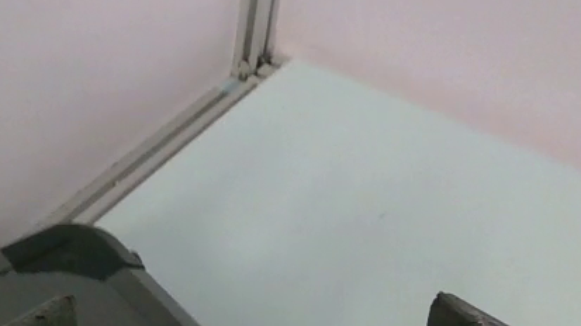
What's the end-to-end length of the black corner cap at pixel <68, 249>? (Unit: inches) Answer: 2.1
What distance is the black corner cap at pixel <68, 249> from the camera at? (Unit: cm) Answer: 27.1
